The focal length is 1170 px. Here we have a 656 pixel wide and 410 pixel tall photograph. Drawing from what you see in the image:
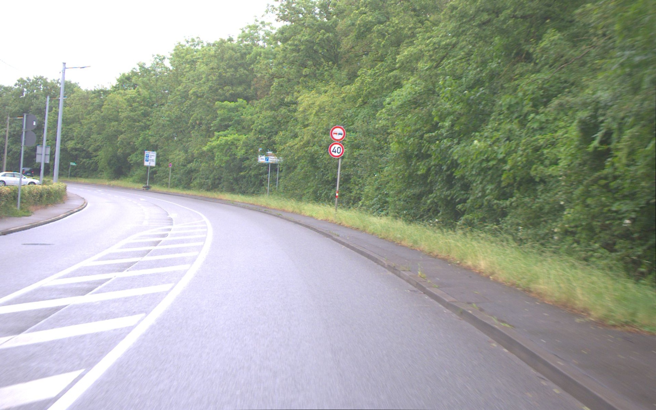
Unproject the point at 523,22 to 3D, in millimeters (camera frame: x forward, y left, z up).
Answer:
(28325, -4793, 4302)

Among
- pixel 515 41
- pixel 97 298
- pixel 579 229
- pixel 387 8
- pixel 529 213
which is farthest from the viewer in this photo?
pixel 387 8

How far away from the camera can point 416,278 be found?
1892cm

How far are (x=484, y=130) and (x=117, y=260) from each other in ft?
36.4

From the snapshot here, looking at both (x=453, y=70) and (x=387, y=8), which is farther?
(x=387, y=8)

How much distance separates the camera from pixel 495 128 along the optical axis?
25958 mm

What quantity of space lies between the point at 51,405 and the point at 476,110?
21984 mm

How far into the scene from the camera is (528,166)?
77.0 feet

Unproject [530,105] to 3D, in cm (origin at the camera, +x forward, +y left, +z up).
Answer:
(2477, -433, 201)

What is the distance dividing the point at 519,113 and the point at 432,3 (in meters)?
24.1

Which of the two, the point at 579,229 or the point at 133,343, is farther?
the point at 579,229

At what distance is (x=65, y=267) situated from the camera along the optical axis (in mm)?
20802

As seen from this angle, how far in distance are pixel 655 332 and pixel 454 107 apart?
17.3 m

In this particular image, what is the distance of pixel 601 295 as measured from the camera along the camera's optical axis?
13.5m

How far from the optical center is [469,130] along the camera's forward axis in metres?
29.9

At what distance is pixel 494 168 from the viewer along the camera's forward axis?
2741 cm

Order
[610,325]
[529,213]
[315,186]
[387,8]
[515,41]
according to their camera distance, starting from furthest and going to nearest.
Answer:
1. [315,186]
2. [387,8]
3. [515,41]
4. [529,213]
5. [610,325]

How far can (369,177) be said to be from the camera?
47836 millimetres

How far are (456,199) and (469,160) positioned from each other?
3.56 m

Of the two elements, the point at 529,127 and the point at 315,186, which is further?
the point at 315,186

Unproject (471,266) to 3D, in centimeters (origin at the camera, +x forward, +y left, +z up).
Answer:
(2124, -264, -118)

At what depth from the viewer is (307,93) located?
6453 centimetres

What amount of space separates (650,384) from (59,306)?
828 centimetres
